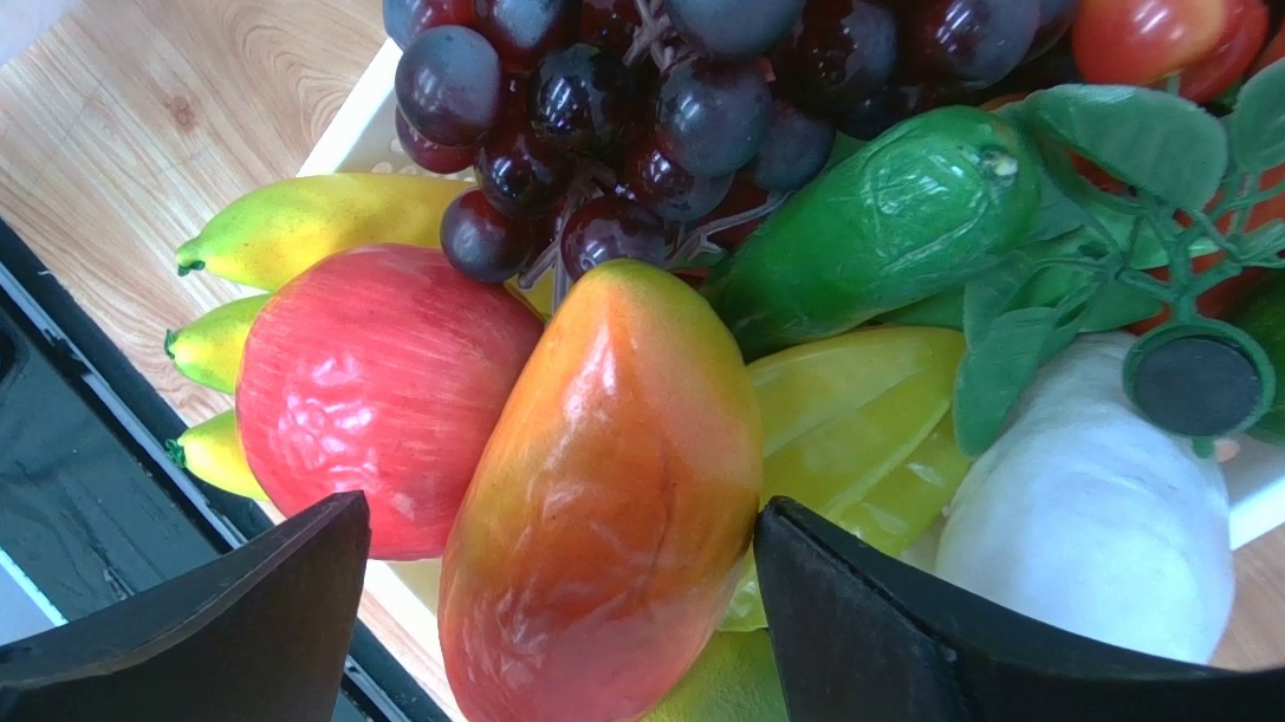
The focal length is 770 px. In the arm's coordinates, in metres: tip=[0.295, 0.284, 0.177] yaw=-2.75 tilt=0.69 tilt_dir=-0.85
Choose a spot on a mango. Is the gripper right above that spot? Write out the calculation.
Mango: pixel (604, 506)
Spot straight below the gripper: (556, 510)
Offset right in the image ≈ 0.014 m
Offset up in the image ≈ 0.007 m
Image right, in the arm's axes = (cos(yaw), sin(yaw)) = (cos(-2.75), sin(-2.75)) = (-0.924, -0.382)
Image up, in the arm's axes = (-sin(yaw), cos(yaw)) = (0.382, -0.924)
Move = offset right * image right + offset up * image up = 0.014 * (-0.924, -0.382) + 0.007 * (0.382, -0.924) = (-0.010, -0.012) m
Target = tip + move = (0.295, 0.284) + (-0.010, -0.012) = (0.285, 0.272) m
Length of the move = sqrt((-0.010)^2 + (-0.012)^2) = 0.016 m
Lined up (within 0.02 m)? 0.016 < 0.02, so yes
